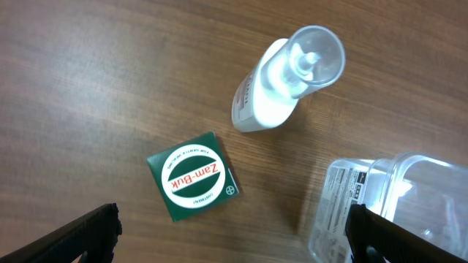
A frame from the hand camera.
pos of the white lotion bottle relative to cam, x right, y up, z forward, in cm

(3.2, 3.3, 11.9)

